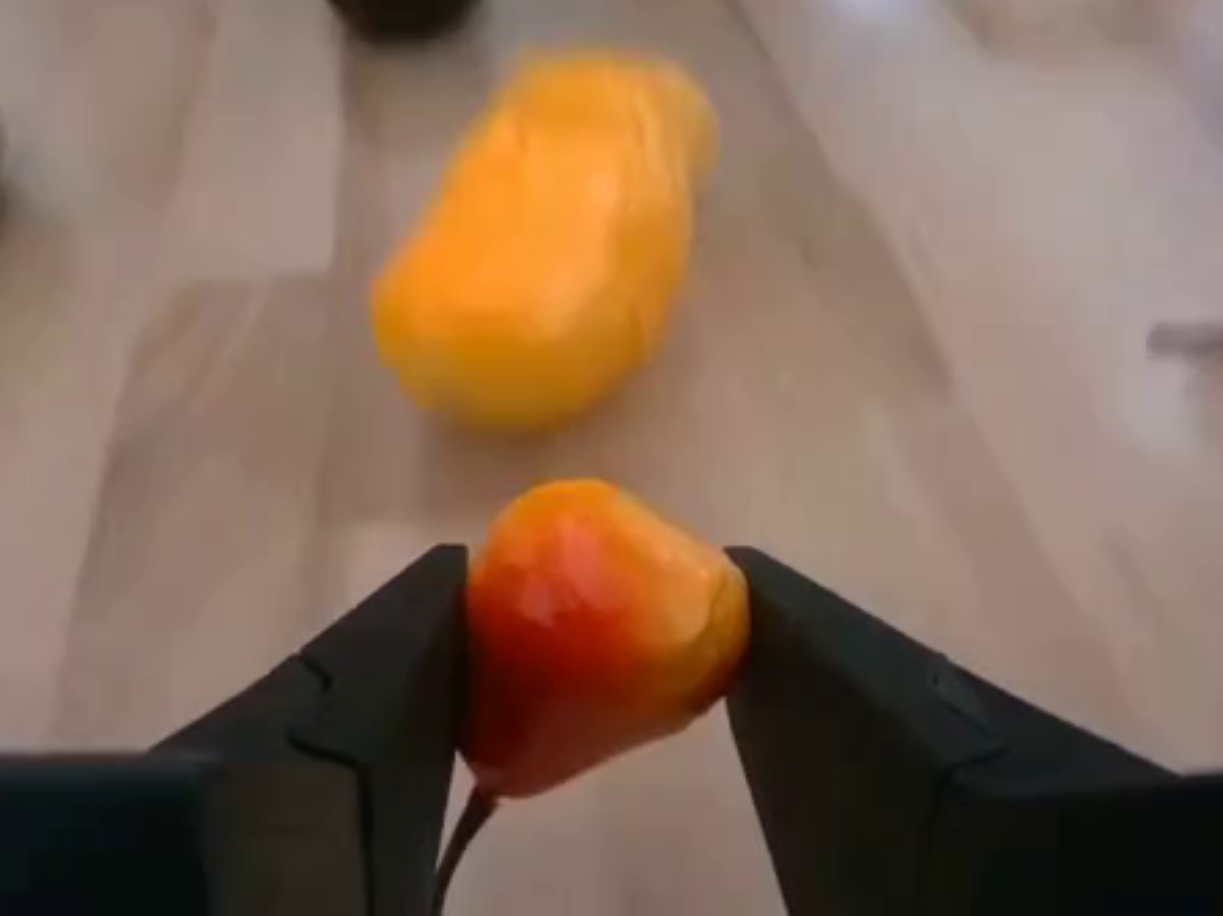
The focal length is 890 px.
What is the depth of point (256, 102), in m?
0.279
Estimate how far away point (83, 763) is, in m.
0.036
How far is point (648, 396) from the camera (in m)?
0.197
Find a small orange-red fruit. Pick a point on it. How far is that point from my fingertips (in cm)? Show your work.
Where the fingertips would meet: at (612, 580), depth ~ 10.9 cm
Small orange-red fruit: at (596, 626), depth ~ 8.3 cm
Ahead = object depth - fingertip depth = 8.3 - 10.9 = -2.6 cm
Right of the fingertips ~ -0.4 cm
Down from the fingertips ~ 0.0 cm
Total distance = sqrt(ahead**2 + right**2 + down**2) = sqrt((-2.6)**2 + (-0.4)**2 + 0.0**2) = 2.6 cm
